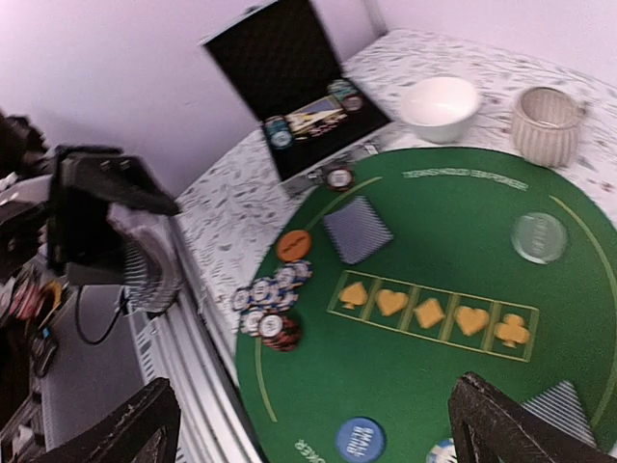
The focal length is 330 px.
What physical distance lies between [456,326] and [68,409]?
0.692 meters

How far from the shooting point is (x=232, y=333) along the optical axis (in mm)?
412

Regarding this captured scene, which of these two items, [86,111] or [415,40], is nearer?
[86,111]

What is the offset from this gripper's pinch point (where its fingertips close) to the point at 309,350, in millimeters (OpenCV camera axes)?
(-2, 83, 259)

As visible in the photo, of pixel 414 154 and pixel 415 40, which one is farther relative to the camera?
pixel 415 40

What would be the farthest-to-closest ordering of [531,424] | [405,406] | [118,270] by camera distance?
1. [405,406]
2. [118,270]
3. [531,424]

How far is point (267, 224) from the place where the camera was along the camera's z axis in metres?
0.498

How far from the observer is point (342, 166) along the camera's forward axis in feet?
1.536

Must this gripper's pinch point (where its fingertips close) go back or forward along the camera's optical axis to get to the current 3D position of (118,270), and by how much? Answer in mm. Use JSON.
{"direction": "forward", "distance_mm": 104}

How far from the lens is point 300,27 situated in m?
0.502

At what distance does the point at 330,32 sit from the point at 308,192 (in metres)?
0.476

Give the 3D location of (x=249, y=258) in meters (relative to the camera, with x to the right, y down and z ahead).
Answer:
(-0.090, 0.041, 0.476)

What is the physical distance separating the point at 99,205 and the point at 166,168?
51.6 centimetres

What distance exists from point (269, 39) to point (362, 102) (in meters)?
0.199

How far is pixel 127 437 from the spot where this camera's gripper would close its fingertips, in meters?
0.057

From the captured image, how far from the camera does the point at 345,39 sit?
732 millimetres

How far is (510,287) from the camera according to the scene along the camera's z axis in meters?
0.292

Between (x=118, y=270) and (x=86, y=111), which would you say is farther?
(x=86, y=111)

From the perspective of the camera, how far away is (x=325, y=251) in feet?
1.380

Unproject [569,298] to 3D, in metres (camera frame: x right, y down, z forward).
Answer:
(0.261, 0.069, 0.255)

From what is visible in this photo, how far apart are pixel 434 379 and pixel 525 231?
0.187 meters

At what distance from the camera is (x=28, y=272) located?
27.00 inches

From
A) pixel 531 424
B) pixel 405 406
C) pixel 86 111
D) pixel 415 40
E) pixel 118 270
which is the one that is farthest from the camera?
pixel 415 40

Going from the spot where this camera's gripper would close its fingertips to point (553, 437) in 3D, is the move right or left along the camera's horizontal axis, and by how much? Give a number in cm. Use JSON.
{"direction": "right", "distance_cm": 5.3}

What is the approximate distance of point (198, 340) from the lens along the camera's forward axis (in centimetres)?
42.7

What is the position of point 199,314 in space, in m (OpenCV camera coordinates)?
(-0.165, 0.126, 0.457)

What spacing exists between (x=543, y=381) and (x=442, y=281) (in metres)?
0.153
